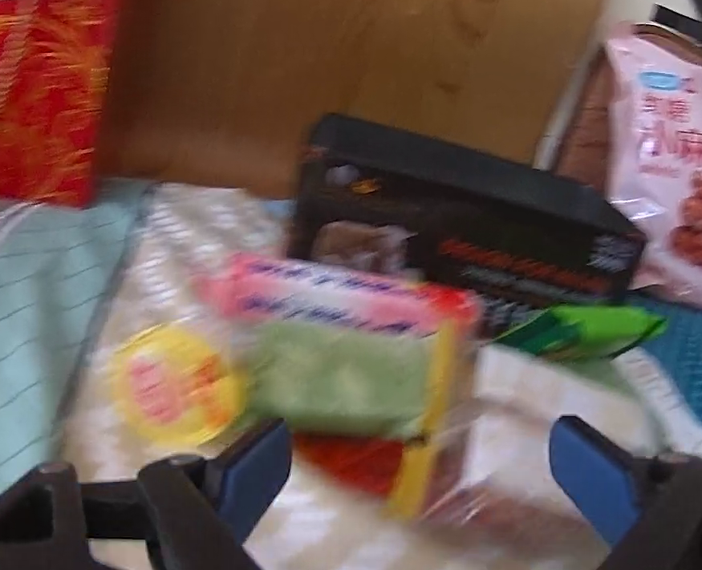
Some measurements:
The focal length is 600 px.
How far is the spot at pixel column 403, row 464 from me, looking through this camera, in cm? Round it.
20 centimetres.
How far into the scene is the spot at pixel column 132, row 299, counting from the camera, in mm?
279 millimetres.
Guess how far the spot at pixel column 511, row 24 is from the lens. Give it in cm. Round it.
43 centimetres.
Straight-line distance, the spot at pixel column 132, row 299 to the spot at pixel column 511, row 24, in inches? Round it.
14 inches.
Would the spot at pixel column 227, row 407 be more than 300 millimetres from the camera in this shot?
No.
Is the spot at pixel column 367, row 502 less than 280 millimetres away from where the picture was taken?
Yes.
